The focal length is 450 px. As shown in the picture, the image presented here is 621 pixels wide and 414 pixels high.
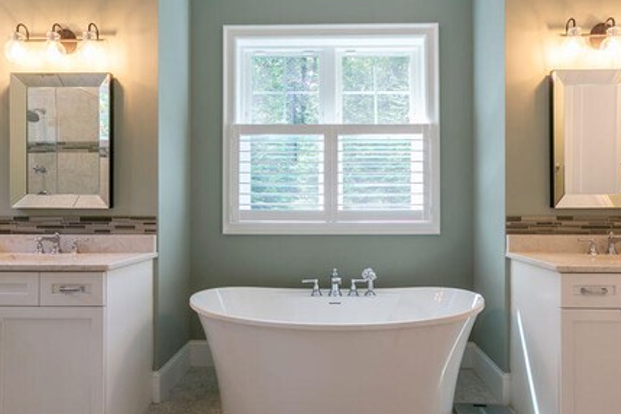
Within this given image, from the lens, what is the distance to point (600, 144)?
263cm

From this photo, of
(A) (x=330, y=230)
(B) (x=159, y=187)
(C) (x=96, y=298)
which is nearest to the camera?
(C) (x=96, y=298)

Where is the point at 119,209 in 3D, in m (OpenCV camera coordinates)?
(-1.13, 0.01, 2.63)

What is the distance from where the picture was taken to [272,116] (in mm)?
3279

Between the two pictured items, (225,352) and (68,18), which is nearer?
(225,352)

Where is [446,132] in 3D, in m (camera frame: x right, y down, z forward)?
(0.95, -0.52, 3.20)

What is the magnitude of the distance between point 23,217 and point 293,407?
1.93m

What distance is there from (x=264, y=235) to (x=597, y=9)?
244cm

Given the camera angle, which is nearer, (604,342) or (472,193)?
(604,342)

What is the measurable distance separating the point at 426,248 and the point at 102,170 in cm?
217

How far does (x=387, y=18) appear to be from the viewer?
3.22m

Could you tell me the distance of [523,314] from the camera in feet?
8.08

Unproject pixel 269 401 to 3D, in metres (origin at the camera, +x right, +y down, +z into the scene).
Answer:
(-0.20, 0.96, 2.18)

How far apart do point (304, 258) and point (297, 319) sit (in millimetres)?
458

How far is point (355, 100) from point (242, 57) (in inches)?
34.5

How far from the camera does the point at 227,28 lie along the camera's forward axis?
3204 mm

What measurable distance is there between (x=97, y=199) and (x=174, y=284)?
716 millimetres

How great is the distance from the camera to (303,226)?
125 inches

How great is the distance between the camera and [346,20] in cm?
322

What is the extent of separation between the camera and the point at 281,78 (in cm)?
331

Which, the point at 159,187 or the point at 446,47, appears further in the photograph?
the point at 446,47

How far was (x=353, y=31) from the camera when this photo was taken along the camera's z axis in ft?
10.6

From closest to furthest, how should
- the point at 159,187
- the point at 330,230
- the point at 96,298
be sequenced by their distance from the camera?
the point at 96,298 → the point at 159,187 → the point at 330,230
